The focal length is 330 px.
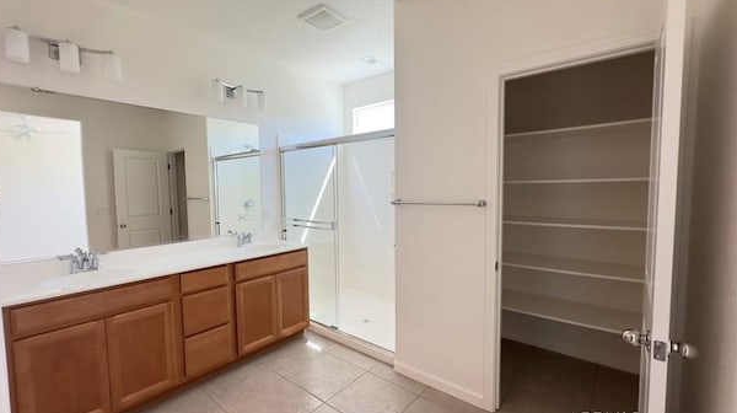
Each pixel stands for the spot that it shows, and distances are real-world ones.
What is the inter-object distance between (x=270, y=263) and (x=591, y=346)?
103 inches

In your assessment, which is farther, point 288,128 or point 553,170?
point 288,128

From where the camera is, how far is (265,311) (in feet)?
8.93

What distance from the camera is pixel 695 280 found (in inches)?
55.7

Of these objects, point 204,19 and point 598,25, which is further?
point 204,19

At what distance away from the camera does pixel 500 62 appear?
190 centimetres

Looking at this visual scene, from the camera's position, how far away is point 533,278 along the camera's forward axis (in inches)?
109

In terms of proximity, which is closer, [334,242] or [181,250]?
[181,250]

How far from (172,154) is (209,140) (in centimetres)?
33

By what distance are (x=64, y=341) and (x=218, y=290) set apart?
84cm

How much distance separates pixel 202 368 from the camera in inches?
90.5

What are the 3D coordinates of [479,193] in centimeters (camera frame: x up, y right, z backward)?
(8, 67, -201)

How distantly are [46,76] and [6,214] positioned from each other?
87 cm

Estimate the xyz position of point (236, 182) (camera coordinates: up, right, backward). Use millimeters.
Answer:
(225, -1244, -3127)

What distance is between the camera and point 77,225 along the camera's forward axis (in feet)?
7.11

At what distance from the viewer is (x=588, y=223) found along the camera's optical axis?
7.84 ft

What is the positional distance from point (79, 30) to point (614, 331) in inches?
153

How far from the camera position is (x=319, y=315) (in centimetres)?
351

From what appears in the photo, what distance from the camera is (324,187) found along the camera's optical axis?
365 cm

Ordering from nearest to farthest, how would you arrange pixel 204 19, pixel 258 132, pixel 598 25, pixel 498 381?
1. pixel 598 25
2. pixel 498 381
3. pixel 204 19
4. pixel 258 132

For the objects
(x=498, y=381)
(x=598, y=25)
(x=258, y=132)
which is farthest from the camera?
(x=258, y=132)

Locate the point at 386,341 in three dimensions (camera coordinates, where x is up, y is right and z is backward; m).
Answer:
(-1.22, 0.16, -3.01)

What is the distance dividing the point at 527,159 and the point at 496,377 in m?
1.68
